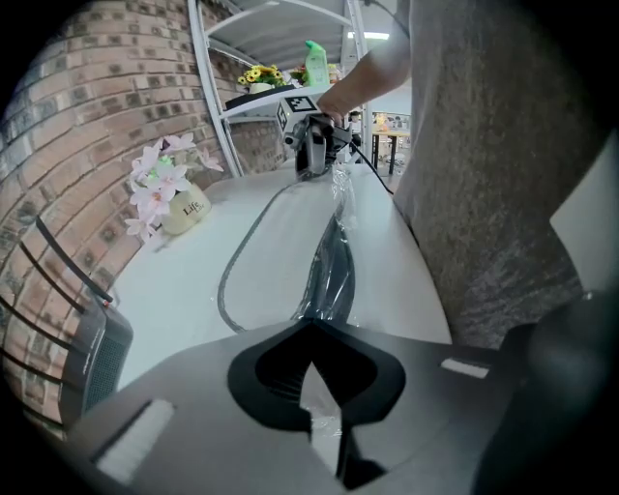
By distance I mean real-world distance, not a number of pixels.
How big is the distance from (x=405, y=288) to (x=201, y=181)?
0.693m

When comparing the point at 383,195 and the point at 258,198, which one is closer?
the point at 383,195

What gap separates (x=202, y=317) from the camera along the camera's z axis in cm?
13.1

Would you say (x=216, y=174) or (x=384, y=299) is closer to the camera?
(x=384, y=299)

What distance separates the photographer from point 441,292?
11.2 cm

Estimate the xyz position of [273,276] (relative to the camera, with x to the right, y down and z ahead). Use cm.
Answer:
(-4.1, 3.6, 16.3)

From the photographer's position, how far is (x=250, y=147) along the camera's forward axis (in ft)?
2.547

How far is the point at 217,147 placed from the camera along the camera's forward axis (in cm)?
51.8

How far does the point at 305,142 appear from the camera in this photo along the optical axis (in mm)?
268

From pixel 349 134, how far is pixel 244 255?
1.066 feet

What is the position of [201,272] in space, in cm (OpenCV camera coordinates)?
(-15.5, 4.0, 18.0)

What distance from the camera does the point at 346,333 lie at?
0.079 m

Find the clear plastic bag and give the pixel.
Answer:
[338,198]

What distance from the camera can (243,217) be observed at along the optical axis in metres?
0.270

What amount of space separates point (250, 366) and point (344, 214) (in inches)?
8.81

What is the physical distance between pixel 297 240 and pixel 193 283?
15.8 centimetres

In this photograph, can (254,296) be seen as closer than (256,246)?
Yes

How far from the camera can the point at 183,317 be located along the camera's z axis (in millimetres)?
131
